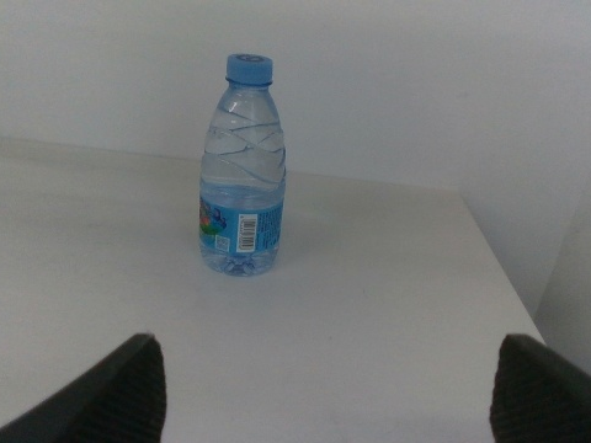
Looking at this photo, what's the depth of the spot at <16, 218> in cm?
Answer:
49.2cm.
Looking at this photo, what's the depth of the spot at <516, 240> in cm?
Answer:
69.6cm.
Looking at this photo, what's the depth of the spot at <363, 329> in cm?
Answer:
40.9cm.
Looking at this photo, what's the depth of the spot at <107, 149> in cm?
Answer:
64.0cm.
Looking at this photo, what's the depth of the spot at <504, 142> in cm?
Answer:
63.7cm.
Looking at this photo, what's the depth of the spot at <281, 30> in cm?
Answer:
57.9cm.
